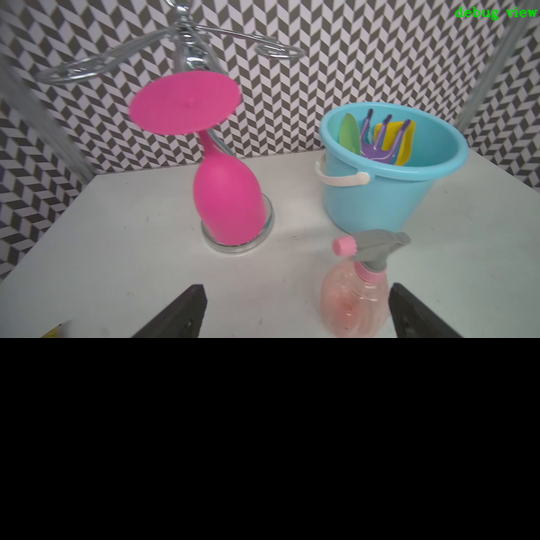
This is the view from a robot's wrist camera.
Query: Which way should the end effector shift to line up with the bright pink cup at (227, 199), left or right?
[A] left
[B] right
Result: A
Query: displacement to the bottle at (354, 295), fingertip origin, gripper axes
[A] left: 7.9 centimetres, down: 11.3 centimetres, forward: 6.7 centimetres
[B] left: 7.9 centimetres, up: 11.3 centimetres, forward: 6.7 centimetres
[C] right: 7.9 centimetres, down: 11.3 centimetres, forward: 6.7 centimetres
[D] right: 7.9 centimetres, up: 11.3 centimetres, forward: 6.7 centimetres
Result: C
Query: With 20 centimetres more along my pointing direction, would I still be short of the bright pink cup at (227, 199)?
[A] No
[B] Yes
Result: A
